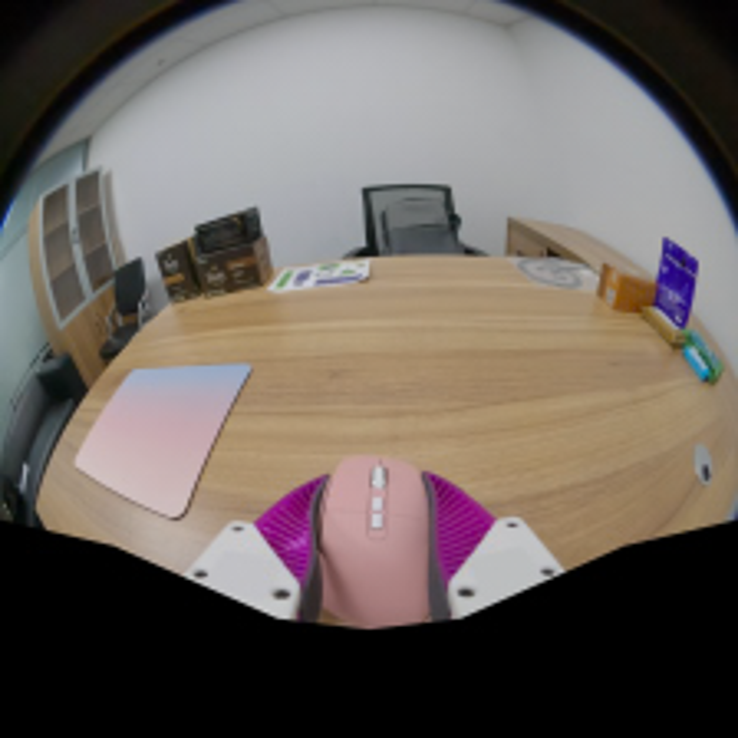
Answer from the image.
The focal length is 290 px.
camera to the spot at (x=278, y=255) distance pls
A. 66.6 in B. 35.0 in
A
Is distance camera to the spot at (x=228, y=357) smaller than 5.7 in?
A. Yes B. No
B
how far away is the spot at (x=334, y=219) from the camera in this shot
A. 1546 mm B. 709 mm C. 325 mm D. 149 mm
A
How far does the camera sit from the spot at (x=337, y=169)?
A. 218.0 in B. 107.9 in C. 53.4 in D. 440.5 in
C
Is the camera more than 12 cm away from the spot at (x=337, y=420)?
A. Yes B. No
A
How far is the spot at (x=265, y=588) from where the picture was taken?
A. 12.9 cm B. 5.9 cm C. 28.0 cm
B
